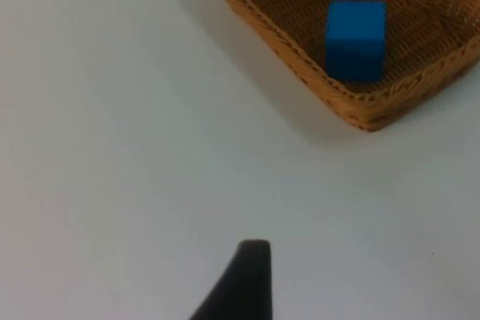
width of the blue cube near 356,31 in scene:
4.8 centimeters.
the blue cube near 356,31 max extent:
6.9 centimeters.
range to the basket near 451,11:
54.9 centimeters.
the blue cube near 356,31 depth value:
48.5 centimeters.
